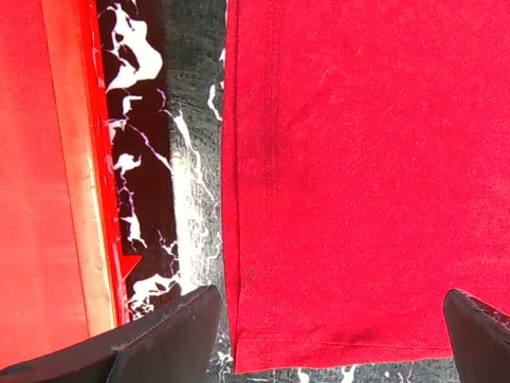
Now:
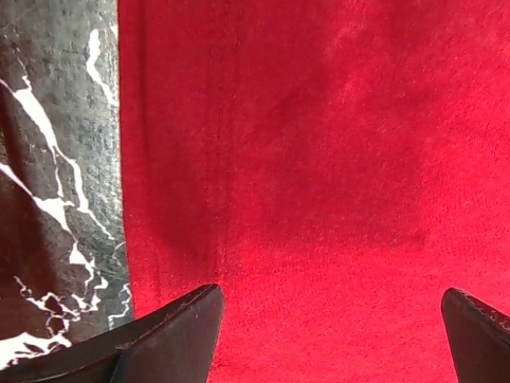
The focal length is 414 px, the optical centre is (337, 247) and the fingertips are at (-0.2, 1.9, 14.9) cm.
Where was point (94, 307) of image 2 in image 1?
[199, 251]
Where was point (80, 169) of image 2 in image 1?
[200, 156]
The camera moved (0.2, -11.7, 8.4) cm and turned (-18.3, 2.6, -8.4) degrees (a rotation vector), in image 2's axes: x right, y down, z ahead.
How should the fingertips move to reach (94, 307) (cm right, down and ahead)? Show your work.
Match in image 1: (199, 251)
Lens distortion: small
With the camera's turn undone = (199, 251) rotated by (18.3, -2.6, 8.4) degrees = (180, 90)
Disparity in y = 90 − 307 = -217 px
Pixels from centre = 90 − 247 = -157 px
Depth = (focal length × move down − pixels from centre × move ahead) ÷ disparity = (414 × (-11.7) − (-157) × 8.4) ÷ (-217) = (-4843.8 − (-1318.8)) ÷ (-217) = -3525 ÷ (-217) = 16.2 cm
Right of the camera = (x − centre x) × depth ÷ focal length = (94 − 337) × 16.2 ÷ 414 = -9.5 cm
Down from the camera = (y − centre y) × depth ÷ focal length = (307 − 247) × 16.2 ÷ 414 = 2.3 cm
From the fingertips = (right, down, depth) − fingertips = (-9.5, 2.3, 16.2) − (-0.2, 1.9, 14.9) = (-9.3, 0.4, 1.3) cm
Would the fingertips close on that exact spot? no
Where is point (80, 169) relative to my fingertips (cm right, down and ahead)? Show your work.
Match in image 1: (200, 156)
Lens distortion: small
With the camera's turn undone = (200, 156) rotated by (18.3, -2.6, 8.4) degrees = (185, -27)
Disparity in y = -27 − 169 = -196 px
Pixels from centre = -27 − 247 = -274 px
Depth = (focal length × move down − pixels from centre × move ahead) ÷ disparity = (414 × (-11.7) − (-274) × 8.4) ÷ (-196) = (-4843.8 − (-2301.6)) ÷ (-196) = -2542.2 ÷ (-196) = 13.0 cm
Right of the camera = (x − centre x) × depth ÷ focal length = (80 − 337) × 13.0 ÷ 414 = -8.1 cm
Down from the camera = (y − centre y) × depth ÷ focal length = (169 − 247) × 13.0 ÷ 414 = -2.4 cm
From the fingertips = (right, down, depth) − fingertips = (-8.1, -2.4, 13.0) − (-0.2, 1.9, 14.9) = (-7.9, -4.3, -1.9) cm
Would the fingertips close on that exact spot? no
